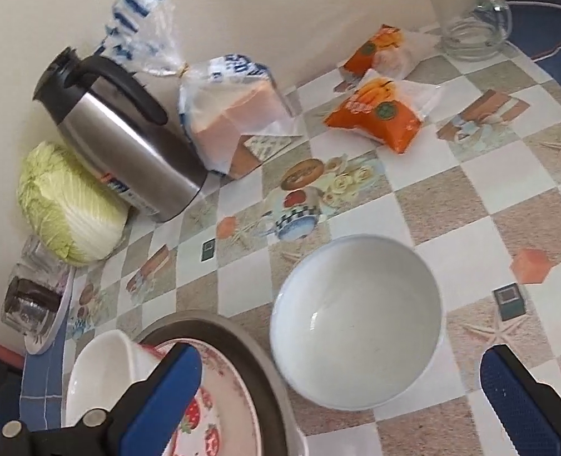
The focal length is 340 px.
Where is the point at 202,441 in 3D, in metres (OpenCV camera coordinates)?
(-0.059, 0.141, 0.195)

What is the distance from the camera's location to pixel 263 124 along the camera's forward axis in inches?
14.49

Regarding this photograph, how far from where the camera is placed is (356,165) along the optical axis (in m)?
0.336

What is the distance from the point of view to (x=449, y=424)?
176 millimetres

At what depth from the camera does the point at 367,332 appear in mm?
228

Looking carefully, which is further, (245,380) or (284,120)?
(284,120)

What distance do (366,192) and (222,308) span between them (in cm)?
18.2

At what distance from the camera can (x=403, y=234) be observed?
26.8cm

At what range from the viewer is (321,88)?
445mm

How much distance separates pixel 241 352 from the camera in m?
0.231

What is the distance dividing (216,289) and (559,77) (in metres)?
0.441

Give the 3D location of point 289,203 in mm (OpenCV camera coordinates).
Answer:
(10, -26, 356)

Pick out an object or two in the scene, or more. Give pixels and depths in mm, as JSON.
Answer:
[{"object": "table", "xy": [543, 187], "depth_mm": 215}]

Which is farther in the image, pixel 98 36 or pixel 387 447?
pixel 98 36

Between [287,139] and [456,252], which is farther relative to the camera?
[287,139]

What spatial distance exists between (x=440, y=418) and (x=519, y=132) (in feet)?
0.842

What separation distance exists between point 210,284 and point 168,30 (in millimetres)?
276

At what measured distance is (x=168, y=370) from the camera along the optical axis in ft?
0.304
